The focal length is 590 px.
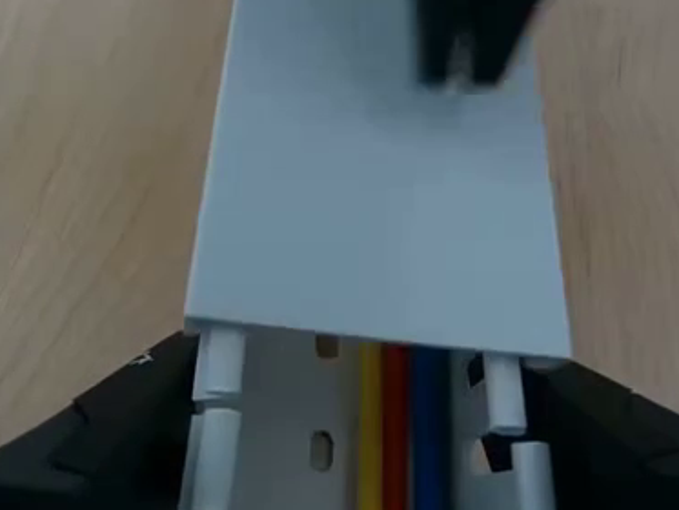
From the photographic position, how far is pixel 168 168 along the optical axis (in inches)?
5.58

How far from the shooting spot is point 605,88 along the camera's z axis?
6.86 inches

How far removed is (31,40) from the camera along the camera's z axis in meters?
0.15

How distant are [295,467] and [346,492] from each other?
1.1 centimetres

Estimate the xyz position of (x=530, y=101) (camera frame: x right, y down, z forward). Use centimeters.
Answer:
(3.0, -2.4, 9.6)

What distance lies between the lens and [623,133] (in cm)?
16.7

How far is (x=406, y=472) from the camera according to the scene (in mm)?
114

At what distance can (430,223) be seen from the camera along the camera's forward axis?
84mm

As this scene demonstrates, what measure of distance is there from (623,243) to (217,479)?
120 mm

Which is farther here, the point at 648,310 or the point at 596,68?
the point at 596,68

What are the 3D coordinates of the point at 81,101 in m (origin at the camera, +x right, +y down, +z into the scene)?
(-0.067, -0.040, 0.147)

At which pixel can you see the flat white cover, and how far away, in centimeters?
(381,193), 8.4 centimeters

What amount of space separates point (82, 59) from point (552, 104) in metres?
0.13

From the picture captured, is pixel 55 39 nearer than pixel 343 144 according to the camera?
No

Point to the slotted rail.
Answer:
(326, 467)

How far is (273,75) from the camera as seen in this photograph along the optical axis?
8.8 cm

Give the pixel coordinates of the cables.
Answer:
(392, 448)

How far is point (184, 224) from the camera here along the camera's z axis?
5.34 inches

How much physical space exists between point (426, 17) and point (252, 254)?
0.04 meters

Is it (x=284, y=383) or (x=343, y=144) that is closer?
(x=343, y=144)
